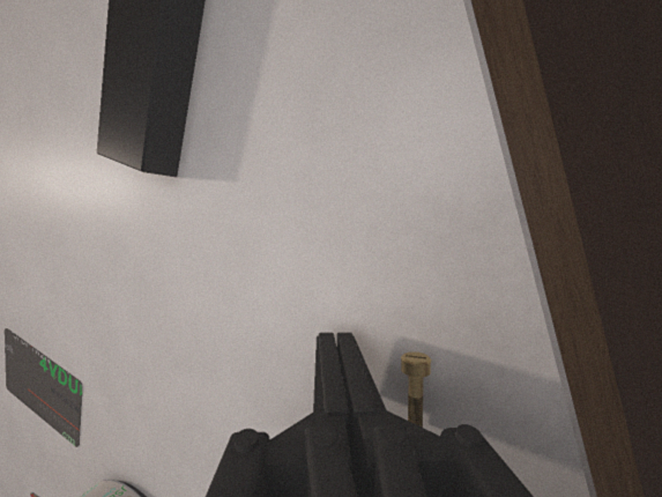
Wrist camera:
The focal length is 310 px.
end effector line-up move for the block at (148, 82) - 7 cm left / 10 cm up
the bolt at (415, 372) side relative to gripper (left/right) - right
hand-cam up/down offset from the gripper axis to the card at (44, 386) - 7 cm down
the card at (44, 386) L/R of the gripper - left
